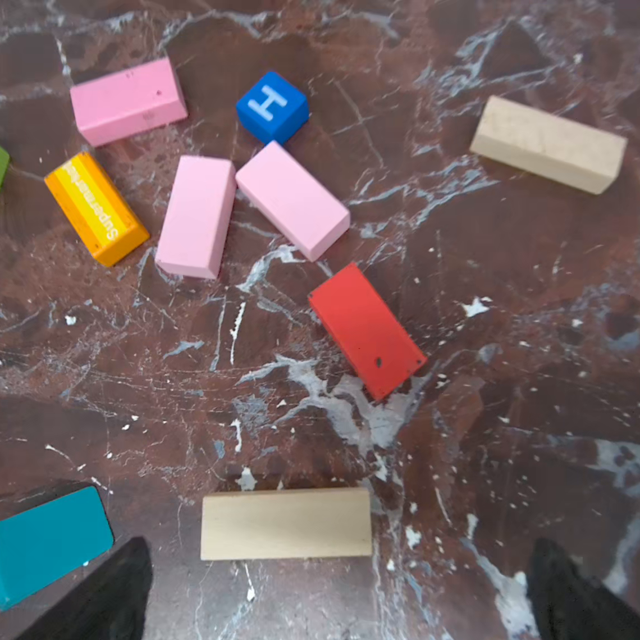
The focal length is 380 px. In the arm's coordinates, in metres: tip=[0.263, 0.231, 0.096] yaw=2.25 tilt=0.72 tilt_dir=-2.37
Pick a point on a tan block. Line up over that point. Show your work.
Tan block: pixel (286, 524)
Going straight down, the gripper lands at: (346, 506)
Gap right in the picture ≈ -0.027 m
Gap up in the picture ≈ -0.006 m
Picture right, in the arm's axes = (cos(yaw), sin(yaw)) = (cos(2.25), sin(2.25)) = (-0.628, 0.778)
Picture up, in the arm's axes = (-sin(yaw), cos(yaw)) = (-0.778, -0.628)
Move = gap right × picture right + gap up × picture up = -0.027 × (-0.628, 0.778) + (-0.006) × (-0.778, -0.628) = (0.022, -0.017) m
Target = tip + move = (0.263, 0.231) + (0.022, -0.017) = (0.285, 0.214) m
Length of the move = √(0.022² + (-0.017)²) = 0.028 m
Lined up before the move (within 0.02 m)? 0.028 ≥ 0.02, so no
